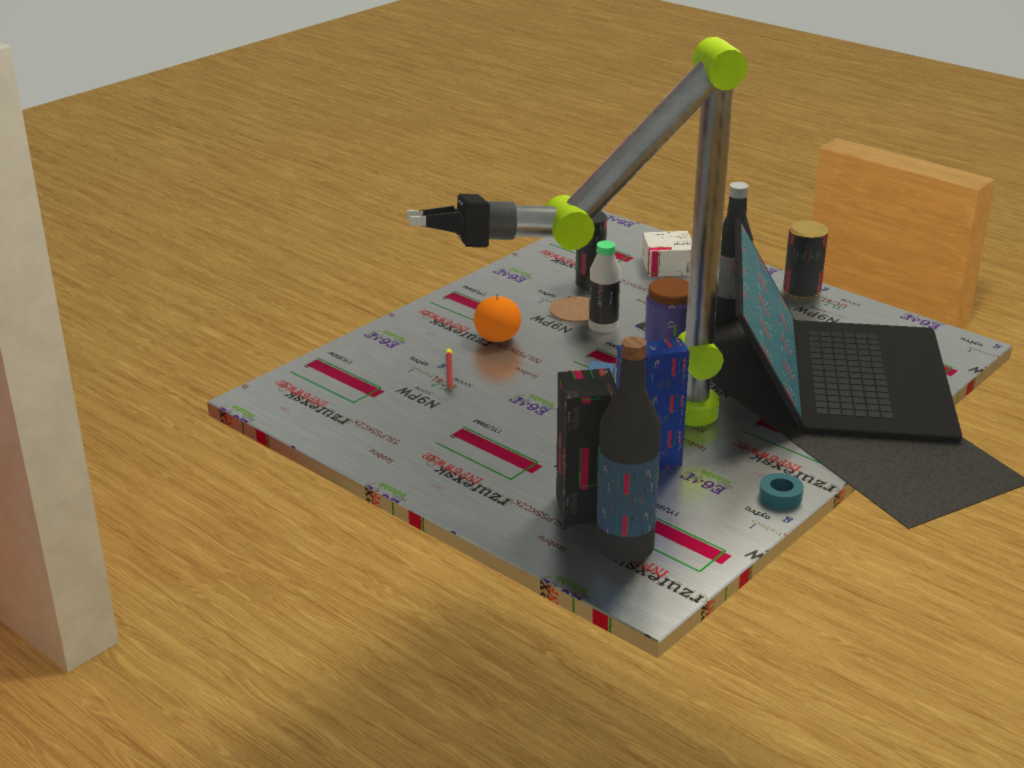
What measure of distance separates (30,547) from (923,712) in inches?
73.05

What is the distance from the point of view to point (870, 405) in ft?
7.04

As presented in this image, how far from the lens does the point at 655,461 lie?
1782 millimetres

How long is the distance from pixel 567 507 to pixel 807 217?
3.45m

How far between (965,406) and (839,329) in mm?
1785

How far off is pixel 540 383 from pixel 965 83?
4.79 metres

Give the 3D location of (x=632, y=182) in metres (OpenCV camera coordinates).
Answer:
(0.454, -0.759, 5.401)

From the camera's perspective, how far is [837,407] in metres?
2.14

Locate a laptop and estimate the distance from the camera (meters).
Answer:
[844,365], 2.252 meters

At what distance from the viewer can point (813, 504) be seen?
195.1 centimetres

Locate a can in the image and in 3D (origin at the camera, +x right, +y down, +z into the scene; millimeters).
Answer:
(805, 259), at (500, -212, 2444)

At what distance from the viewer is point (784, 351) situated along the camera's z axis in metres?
2.19

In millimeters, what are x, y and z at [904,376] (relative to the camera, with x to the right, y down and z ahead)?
(609, -12, 2223)

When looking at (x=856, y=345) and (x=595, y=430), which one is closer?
(x=595, y=430)

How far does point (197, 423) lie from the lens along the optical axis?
12.862 feet

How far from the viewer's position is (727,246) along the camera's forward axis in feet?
7.71

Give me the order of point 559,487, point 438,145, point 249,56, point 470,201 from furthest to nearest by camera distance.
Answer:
point 249,56 → point 438,145 → point 559,487 → point 470,201

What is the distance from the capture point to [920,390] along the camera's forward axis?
7.172ft

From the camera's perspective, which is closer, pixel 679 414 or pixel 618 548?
pixel 618 548
